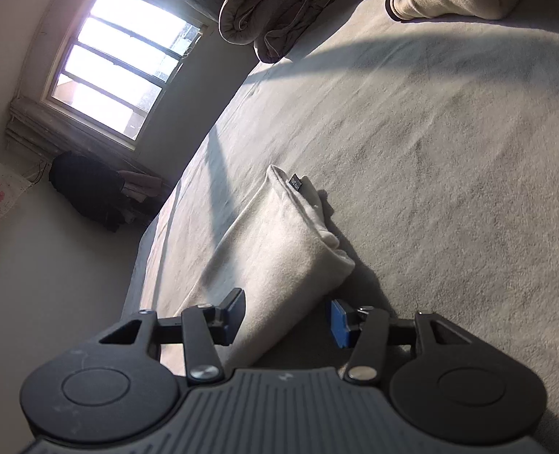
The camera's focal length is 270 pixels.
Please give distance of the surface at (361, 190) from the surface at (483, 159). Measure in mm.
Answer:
~90 mm
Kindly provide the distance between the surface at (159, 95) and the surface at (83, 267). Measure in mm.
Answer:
~1663 mm
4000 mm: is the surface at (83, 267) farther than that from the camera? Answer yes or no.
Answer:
no
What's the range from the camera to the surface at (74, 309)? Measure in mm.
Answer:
~1520 mm
